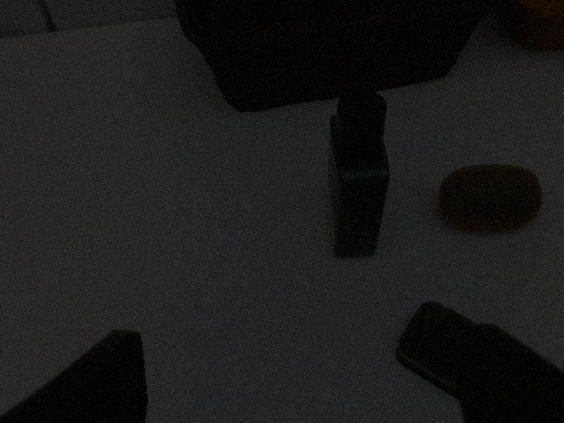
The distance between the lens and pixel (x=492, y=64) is 23.1 inches.
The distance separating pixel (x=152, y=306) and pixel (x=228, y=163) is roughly 6.4 inches.
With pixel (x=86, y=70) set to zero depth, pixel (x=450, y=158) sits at -5.2 inches.
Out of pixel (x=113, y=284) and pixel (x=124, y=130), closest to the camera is pixel (x=113, y=284).
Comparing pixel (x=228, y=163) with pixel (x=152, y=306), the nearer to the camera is pixel (x=152, y=306).
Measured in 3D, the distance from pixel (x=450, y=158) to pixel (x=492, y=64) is 6.2 inches.
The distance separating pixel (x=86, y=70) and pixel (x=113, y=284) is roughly 12.1 inches.
